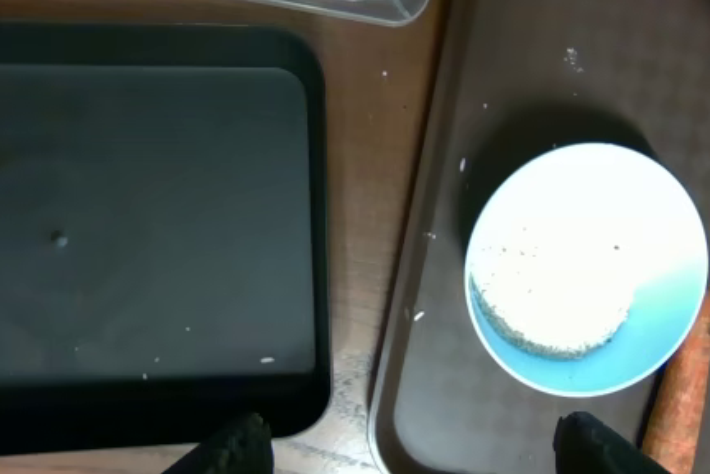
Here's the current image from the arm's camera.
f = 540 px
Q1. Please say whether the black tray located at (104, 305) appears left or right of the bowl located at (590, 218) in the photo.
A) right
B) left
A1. B

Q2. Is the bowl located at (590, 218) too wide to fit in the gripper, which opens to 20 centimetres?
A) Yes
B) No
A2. B

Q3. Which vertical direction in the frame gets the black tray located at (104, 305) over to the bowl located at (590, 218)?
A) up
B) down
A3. A

